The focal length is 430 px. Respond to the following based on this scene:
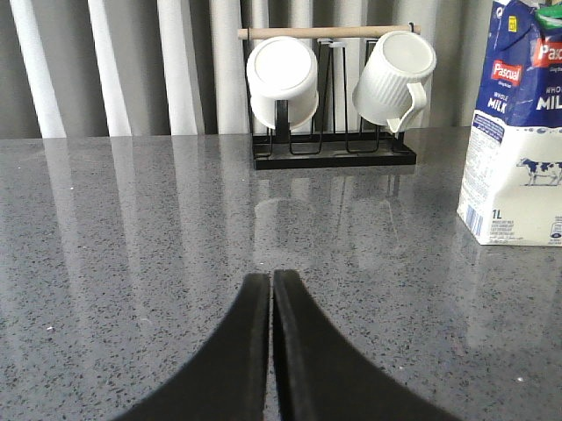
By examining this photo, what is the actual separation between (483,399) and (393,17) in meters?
0.65

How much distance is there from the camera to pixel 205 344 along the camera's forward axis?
0.08m

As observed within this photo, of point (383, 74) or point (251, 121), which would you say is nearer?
point (383, 74)

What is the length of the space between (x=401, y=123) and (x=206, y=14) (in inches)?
15.20

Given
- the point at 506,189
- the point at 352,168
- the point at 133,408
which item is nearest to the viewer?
the point at 133,408

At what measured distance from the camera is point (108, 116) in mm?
749

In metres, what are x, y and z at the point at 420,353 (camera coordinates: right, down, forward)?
(0.085, 0.100, 0.266)

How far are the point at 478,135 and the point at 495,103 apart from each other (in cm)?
3.8

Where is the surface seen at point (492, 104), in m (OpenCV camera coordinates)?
(0.182, -0.075, 0.376)

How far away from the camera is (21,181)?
0.56m

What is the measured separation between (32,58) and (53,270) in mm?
487

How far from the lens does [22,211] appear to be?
46.9 cm

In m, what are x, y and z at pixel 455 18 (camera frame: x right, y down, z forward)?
(0.294, -0.293, 0.736)

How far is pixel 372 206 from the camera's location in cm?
46.5

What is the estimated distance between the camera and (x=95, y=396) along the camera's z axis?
24.1 centimetres

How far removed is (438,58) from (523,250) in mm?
466

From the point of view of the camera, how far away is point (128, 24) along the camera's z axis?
695 mm

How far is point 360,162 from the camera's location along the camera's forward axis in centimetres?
58.7

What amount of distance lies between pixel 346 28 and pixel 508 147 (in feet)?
1.01

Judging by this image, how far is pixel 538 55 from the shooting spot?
31.5 centimetres

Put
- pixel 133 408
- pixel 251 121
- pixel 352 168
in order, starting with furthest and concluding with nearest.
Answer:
pixel 251 121, pixel 352 168, pixel 133 408

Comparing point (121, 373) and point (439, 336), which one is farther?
point (439, 336)
